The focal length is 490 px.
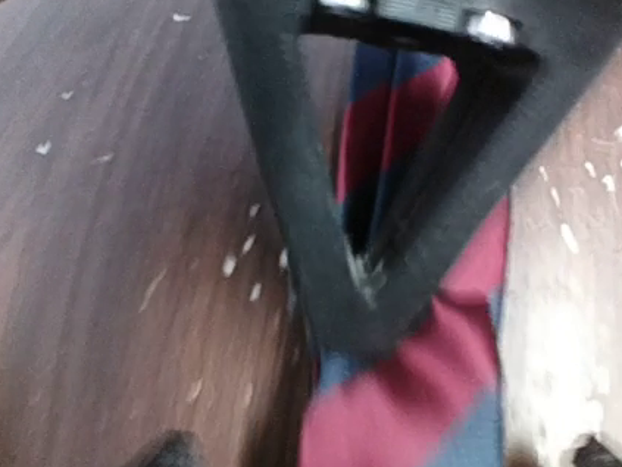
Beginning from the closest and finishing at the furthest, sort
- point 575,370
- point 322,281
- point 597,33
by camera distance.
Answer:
1. point 597,33
2. point 322,281
3. point 575,370

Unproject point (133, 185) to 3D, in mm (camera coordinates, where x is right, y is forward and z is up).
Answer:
(-52, 137, 13)

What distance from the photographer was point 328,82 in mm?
148

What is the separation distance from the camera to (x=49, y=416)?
0.366ft

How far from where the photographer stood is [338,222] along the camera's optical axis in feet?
0.260

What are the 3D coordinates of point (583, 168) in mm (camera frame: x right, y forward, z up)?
(80, 131, 19)

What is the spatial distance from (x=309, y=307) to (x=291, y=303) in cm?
3.4

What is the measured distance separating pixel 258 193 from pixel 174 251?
27 millimetres

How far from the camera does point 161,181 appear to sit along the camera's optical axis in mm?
137

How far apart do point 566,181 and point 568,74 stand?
0.247 feet

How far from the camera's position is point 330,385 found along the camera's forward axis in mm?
86

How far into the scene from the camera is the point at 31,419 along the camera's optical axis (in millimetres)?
111

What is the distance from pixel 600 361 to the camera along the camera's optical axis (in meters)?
0.108

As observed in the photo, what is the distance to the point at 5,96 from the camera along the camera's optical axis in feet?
0.513

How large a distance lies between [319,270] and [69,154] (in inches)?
4.06

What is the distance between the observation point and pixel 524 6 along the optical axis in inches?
2.26

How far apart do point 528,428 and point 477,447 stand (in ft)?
0.127

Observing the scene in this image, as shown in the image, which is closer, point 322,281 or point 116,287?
point 322,281

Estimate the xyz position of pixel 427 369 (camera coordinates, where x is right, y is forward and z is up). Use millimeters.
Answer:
(20, 85, -25)

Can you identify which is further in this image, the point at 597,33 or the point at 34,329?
the point at 34,329

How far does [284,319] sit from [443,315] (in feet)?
0.139

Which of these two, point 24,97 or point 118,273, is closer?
point 118,273

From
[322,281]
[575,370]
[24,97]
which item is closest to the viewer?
[322,281]
